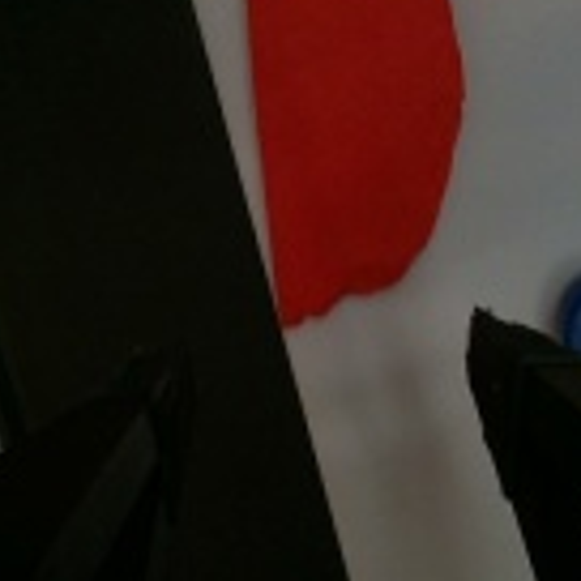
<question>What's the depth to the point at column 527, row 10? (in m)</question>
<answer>0.184 m.</answer>
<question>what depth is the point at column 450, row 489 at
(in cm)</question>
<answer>That's 21.7 cm.</answer>
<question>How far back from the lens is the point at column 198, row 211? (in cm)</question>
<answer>Roughly 21.6 cm.</answer>
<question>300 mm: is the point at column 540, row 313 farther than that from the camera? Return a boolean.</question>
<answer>false</answer>
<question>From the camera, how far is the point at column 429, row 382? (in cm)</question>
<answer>21.0 cm or so.</answer>
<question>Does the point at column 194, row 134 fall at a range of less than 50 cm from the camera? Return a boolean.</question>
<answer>true</answer>
